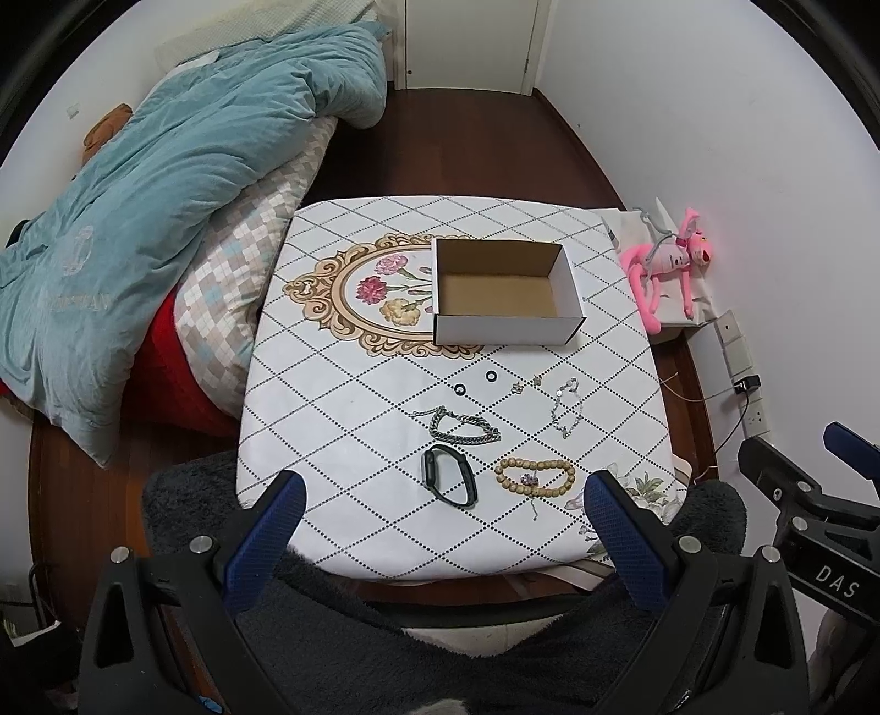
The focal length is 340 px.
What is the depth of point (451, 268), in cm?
46.2
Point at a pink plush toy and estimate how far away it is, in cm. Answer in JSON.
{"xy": [669, 264], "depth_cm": 77.0}
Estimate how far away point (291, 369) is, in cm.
40.3
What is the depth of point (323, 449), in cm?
36.7
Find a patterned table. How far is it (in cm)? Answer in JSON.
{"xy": [358, 440], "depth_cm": 37.4}
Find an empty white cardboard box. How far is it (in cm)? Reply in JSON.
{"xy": [506, 292], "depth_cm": 45.9}
